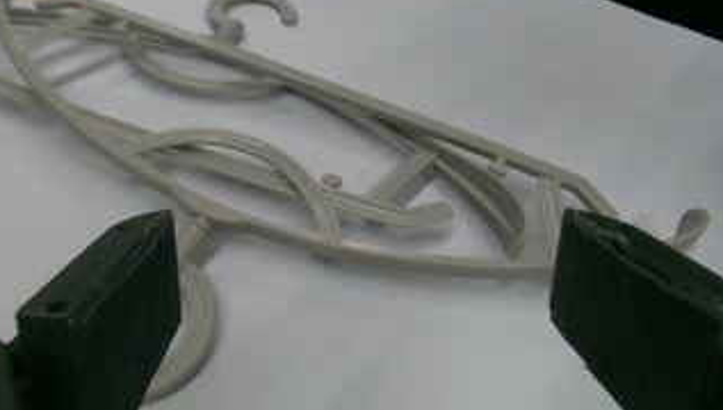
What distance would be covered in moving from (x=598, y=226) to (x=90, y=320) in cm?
8.2

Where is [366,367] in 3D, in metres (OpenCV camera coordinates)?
(0.001, 0.064, 0.195)

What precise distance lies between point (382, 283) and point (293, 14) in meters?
0.229

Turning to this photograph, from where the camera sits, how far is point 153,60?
12.14 inches

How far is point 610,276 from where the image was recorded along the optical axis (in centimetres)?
8.3

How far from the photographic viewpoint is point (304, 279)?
0.717 ft

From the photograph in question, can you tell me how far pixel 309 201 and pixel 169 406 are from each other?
10.7cm

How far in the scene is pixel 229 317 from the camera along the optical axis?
20.1cm

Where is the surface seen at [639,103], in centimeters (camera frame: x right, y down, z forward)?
(17.6, -6.5, 33.2)

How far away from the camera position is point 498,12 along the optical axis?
394 millimetres

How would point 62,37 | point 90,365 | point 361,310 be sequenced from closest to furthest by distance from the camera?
point 90,365 → point 361,310 → point 62,37

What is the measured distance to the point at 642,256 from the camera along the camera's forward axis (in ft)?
0.264

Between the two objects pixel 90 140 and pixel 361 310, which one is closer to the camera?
pixel 361 310

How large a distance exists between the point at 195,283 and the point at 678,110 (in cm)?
31.2

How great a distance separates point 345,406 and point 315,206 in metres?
0.092

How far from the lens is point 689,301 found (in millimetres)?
71

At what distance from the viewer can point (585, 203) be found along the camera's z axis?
0.849 ft

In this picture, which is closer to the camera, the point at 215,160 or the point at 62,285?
the point at 62,285

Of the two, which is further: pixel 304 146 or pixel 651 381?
pixel 304 146

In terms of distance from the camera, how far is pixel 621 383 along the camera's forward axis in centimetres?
8.3

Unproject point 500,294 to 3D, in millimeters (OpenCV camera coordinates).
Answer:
(61, 40, 225)

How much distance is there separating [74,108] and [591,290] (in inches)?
10.50

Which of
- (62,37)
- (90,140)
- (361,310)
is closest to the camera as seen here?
(361,310)
